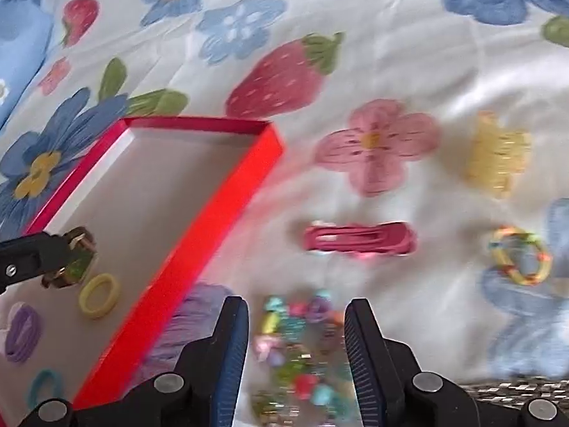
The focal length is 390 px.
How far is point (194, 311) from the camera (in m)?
0.220
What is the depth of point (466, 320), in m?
0.162
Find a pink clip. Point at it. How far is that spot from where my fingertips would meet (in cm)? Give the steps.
Where the fingertips would meet: pixel (293, 314), depth ≈ 12.9 cm
Pink clip: pixel (387, 240), depth ≈ 19.8 cm
Ahead = object depth - fingertip depth = 19.8 - 12.9 = 6.9 cm
Right of the fingertips ≈ 4.9 cm
Down from the fingertips ≈ -1.9 cm
Straight-line distance = sqrt(ahead^2 + right^2 + down^2) = sqrt(6.9^2 + 4.9^2 + (-1.9)^2) = 8.7 cm
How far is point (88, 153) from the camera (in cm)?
36.3
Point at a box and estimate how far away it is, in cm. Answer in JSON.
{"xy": [160, 191], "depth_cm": 31.0}
